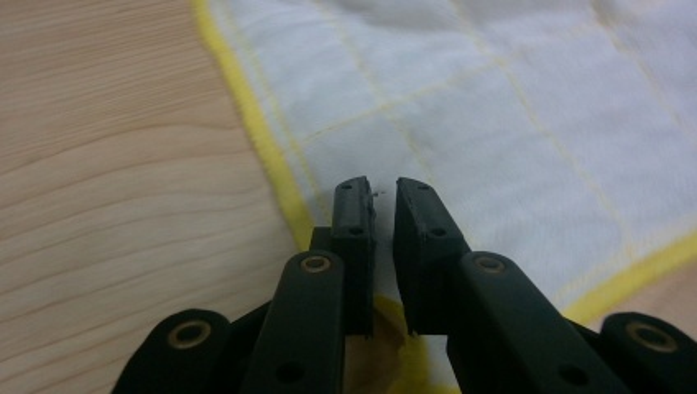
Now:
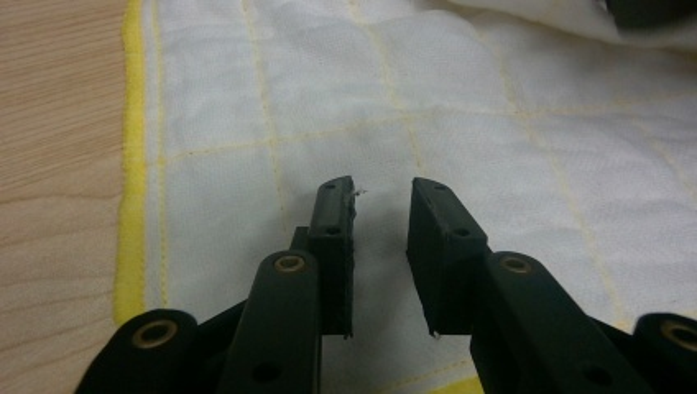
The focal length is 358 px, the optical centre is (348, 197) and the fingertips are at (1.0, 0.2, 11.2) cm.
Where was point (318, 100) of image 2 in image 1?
[415, 61]
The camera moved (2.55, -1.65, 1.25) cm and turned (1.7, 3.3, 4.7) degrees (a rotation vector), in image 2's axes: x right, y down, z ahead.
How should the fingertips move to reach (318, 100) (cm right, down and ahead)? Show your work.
Same point in image 1: (415, 61)
Lens distortion: small
With the camera's turn undone = (415, 61) rotated by (-1.7, -3.3, -4.7) degrees = (383, 70)
Shift in x = 383 - 318 = 65 px
Pixels from centre = 383 - 348 = 35 px
Depth = (focal length · move right - pixels from centre · move ahead) / shift = (358 · 2.55 - 35 · 1.25) / 65 = (912.9 - 43.75) / 65 = 869.15 / 65 = 13.4 cm
Right of the camera = (x - centre x) · depth / focal length = (318 - 348) · 13.4 / 358 = -1.1 cm
Down from the camera = (y - centre y) · depth / focal length = (100 - 197) · 13.4 / 358 = -3.6 cm
From the fingertips = (right, down, depth) - fingertips = (-1.1, -3.6, 13.4) - (1.0, 0.2, 11.2) = (-2.1, -3.8, 2.2) cm
Between the fingers? no
